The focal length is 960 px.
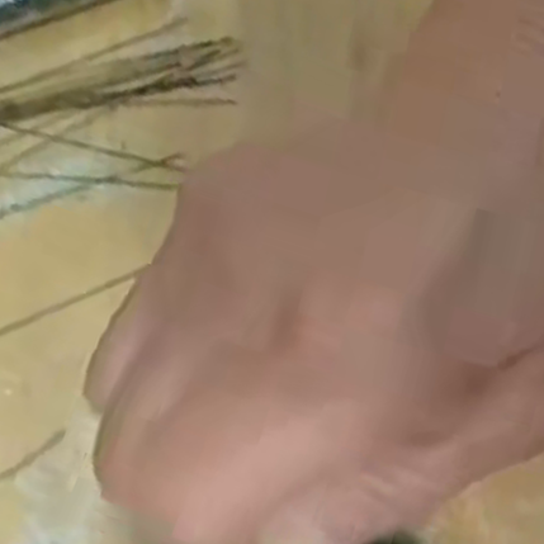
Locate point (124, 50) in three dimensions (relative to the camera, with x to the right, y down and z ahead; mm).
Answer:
(-52, -79, 347)

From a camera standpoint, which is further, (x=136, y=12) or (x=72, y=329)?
(x=136, y=12)

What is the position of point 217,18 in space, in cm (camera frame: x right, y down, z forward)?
(-1.9, -9.1, 35.0)

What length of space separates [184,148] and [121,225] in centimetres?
3.4

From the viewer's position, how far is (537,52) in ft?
0.592

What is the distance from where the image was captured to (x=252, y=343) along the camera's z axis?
155 millimetres

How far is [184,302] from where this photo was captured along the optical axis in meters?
0.169

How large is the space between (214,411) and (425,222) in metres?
0.046

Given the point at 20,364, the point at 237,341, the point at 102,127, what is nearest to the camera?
the point at 237,341

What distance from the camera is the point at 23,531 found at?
28.3 centimetres

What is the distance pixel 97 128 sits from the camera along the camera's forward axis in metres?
0.336

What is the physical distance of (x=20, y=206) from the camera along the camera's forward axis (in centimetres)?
32.6

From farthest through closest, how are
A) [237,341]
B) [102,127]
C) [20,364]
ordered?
[102,127] → [20,364] → [237,341]

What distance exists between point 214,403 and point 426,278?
40 millimetres

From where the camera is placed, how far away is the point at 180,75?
0.342 metres

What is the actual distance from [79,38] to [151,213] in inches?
3.04

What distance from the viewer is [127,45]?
348 millimetres

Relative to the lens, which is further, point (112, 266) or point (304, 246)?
point (112, 266)

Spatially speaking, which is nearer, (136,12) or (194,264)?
(194,264)

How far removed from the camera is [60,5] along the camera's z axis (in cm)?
34.5

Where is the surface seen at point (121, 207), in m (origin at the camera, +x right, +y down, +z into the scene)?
(-0.050, -0.021, 0.323)

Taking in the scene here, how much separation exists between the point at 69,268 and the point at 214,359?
16.7 cm

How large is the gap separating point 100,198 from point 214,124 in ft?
0.151
